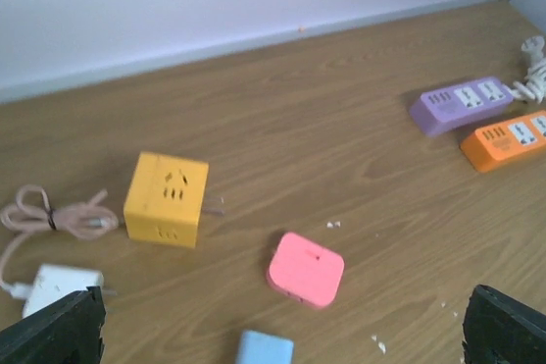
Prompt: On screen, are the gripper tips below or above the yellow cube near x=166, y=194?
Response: below

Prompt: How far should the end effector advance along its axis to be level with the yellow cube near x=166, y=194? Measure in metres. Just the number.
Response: 0.205

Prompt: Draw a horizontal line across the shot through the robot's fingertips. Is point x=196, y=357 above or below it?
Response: below

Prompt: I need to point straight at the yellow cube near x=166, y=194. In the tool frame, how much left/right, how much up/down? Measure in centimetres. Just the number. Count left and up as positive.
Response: (+9.3, -7.8)

